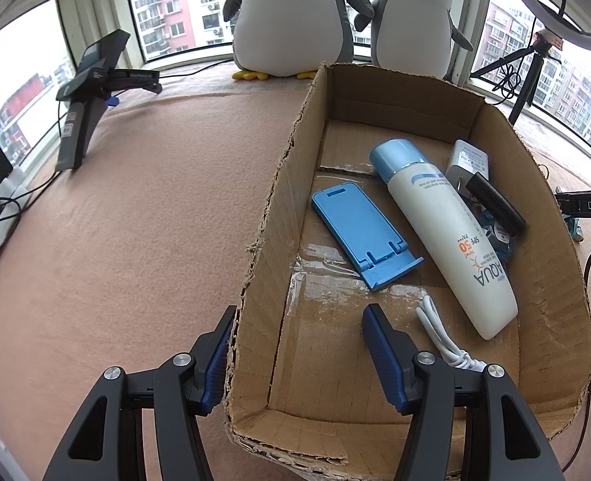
The distance between the lens and the open brown cardboard box near <389, 100> is 0.20 m.
The white charger block near <469, 161> appears at a camera distance of 0.15 m.
Relative to the camera, the blue plastic phone stand near <364, 234> sits at a depth of 0.15 m.
Seen from the camera, the pale blue cap near <397, 158> lies at a depth of 0.15 m.
Between the white charger block near <469, 161> and the pale blue cap near <397, 158>, the distance is 0.07 m.
The camera depth at the surface at <489, 131> is 0.16 m.
The real-world distance between the open brown cardboard box near <389, 100> and the blue plastic phone stand near <364, 234> is approximately 0.14 m.
Comparing the surface at <340, 203> and the surface at <259, 263>, the more distant object is the surface at <340, 203>.
